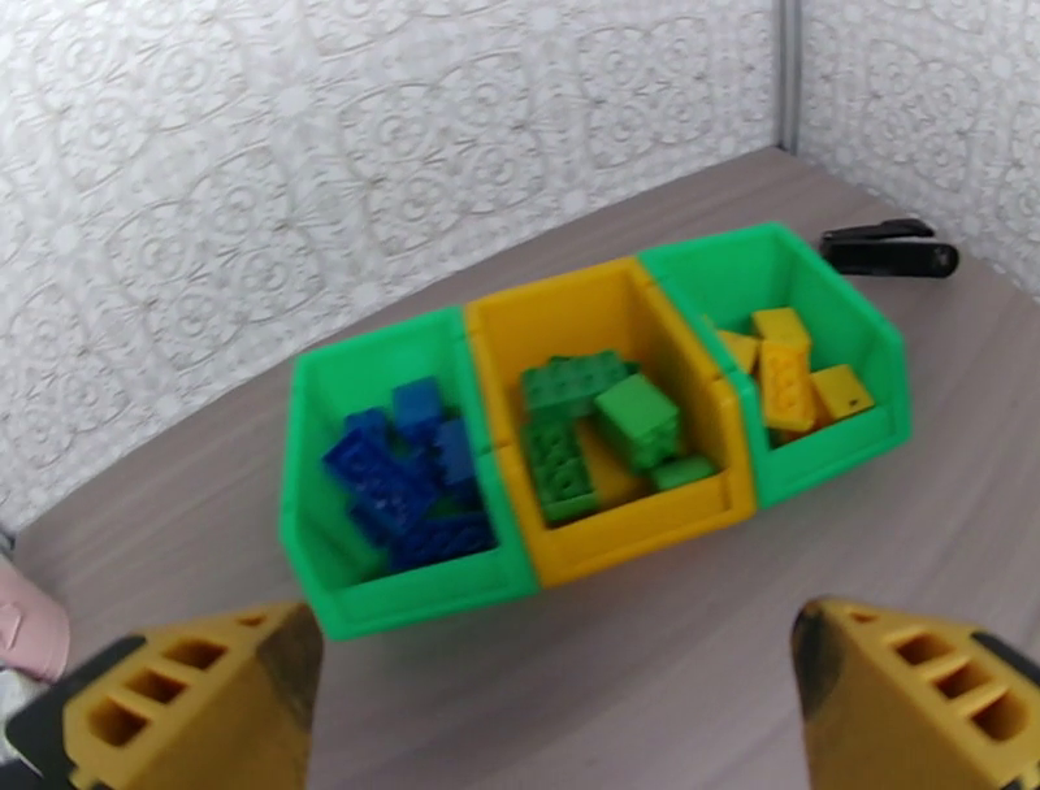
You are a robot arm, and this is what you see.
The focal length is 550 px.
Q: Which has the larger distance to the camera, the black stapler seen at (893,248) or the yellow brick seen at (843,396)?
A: The black stapler is further.
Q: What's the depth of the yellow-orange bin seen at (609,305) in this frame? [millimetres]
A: 369 mm, roughly.
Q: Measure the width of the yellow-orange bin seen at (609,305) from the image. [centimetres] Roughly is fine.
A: Around 12 cm, I'd say.
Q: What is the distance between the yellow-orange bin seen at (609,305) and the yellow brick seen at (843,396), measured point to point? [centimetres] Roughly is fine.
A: Somewhere around 17 cm.
